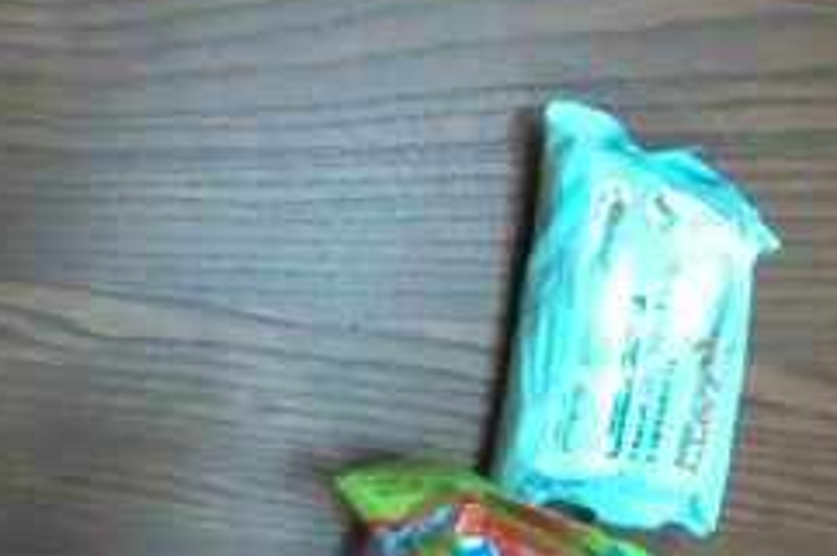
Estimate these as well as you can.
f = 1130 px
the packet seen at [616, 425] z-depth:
34.1 centimeters
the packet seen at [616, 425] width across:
6.9 centimeters
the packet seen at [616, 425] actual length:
11.3 centimeters
